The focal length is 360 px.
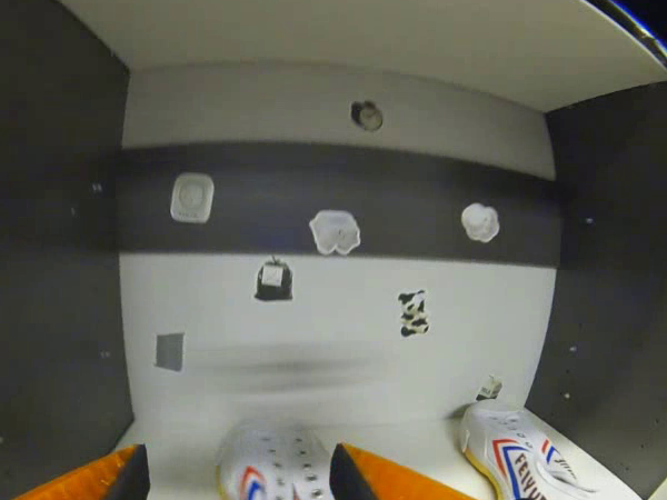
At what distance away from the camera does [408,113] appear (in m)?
0.331

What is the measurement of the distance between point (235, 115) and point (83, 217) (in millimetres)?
165

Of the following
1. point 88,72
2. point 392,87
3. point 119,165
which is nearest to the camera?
point 88,72

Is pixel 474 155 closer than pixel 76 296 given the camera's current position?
No

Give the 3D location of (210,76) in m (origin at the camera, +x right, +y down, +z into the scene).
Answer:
(-0.100, -0.191, 0.285)

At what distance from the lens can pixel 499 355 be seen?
1.223 feet

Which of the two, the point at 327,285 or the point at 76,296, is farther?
the point at 327,285

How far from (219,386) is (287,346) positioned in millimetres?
78

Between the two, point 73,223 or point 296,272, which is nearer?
point 73,223

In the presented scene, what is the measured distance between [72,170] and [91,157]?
1.26 inches

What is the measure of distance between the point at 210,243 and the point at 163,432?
0.224 m

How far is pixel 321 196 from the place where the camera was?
31.0 cm

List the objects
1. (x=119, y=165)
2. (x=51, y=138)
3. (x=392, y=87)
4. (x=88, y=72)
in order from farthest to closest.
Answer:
(x=392, y=87) > (x=119, y=165) > (x=88, y=72) > (x=51, y=138)

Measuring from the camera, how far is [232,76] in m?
0.289

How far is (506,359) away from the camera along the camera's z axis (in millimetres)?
375

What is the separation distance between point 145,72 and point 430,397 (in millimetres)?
480

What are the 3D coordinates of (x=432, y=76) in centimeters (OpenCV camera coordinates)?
(12.2, -21.7, 33.9)

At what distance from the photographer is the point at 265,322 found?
30.2 centimetres

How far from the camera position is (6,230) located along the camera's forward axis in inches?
4.80

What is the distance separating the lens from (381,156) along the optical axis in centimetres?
32.4

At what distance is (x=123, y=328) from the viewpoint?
27.2 centimetres

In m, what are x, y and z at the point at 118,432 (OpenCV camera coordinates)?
(-0.191, 0.191, 0.241)

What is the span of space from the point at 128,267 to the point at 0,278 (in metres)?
0.156
